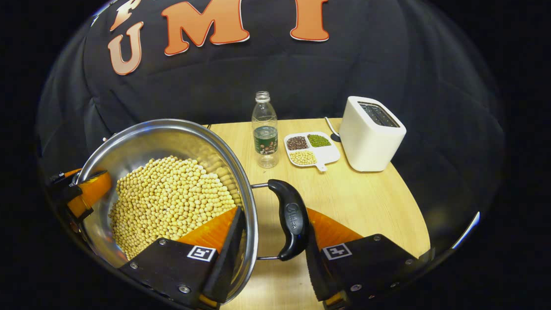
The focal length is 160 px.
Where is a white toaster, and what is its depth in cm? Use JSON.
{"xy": [372, 131], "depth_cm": 30.5}
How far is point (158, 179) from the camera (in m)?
0.186
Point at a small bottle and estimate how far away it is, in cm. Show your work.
Position in the image: (264, 116)
Edges: (253, 130), (277, 129)
Size in the image = sqrt((277 - 253)^2 + (130 - 129)^2) = 24 px
True size ≈ 5.4 cm
Distance from the camera = focal length * true size / size in the image = 160 * 5.4 / 24 = 36.0 cm
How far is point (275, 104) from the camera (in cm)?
68.7
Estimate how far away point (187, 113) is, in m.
0.660
